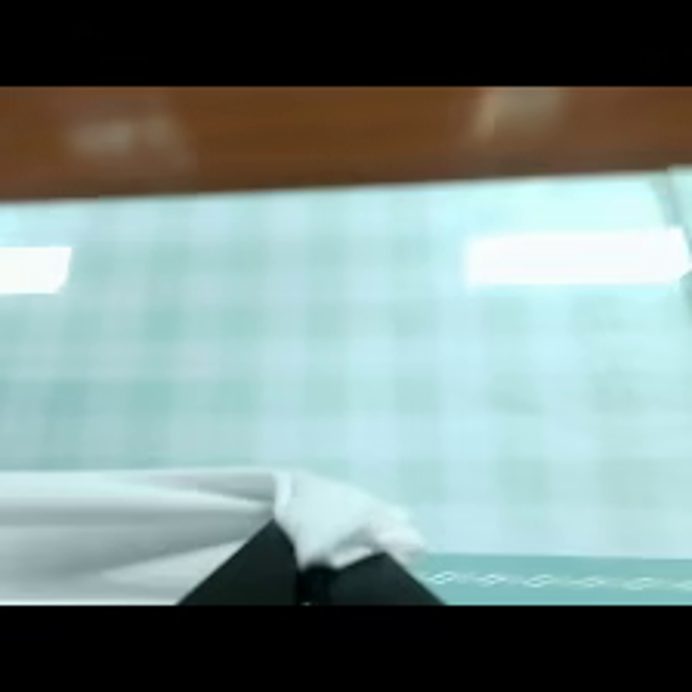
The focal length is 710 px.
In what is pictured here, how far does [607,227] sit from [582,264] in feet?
0.149

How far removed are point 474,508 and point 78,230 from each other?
463mm

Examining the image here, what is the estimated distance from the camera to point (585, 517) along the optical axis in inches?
20.90

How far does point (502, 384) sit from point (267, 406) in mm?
198

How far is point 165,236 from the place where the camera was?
696 millimetres

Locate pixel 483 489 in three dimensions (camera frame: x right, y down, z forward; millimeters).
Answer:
(143, 82, 553)

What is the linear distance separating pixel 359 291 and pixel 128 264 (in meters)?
0.226

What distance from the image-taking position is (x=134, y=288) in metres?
0.675

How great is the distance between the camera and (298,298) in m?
0.652

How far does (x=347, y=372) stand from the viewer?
61.2 cm

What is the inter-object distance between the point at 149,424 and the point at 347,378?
17.6cm

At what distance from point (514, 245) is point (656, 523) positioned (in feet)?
0.872

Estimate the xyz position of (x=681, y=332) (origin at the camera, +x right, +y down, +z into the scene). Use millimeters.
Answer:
(313, -43, 583)

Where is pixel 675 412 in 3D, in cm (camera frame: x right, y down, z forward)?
(29.3, 2.2, 55.5)

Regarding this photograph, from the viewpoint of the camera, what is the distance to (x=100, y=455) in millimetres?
605

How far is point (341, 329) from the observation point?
633 mm

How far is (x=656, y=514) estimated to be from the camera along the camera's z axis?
1.718ft

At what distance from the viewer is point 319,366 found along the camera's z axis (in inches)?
24.36
